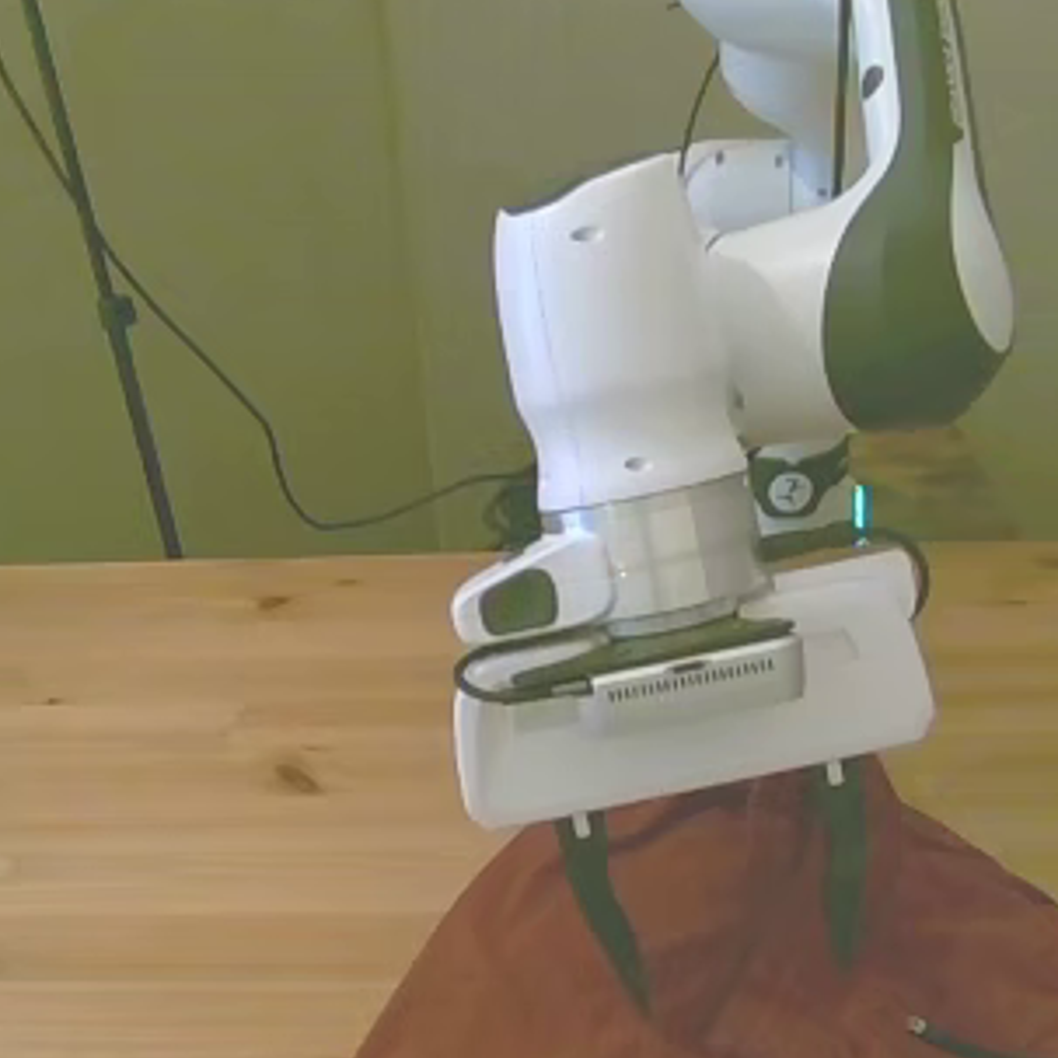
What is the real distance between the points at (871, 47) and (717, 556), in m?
0.235
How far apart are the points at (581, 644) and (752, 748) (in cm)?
8.5
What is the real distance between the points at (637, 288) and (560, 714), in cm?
17.3
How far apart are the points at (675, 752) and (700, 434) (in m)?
0.132
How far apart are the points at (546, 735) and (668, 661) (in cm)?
5.9
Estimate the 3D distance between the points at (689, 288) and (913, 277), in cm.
8.5
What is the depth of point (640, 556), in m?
0.523
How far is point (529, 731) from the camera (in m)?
0.563
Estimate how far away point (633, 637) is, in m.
0.546
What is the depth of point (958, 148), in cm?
55.9
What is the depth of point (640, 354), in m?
0.509
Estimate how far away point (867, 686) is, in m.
0.559
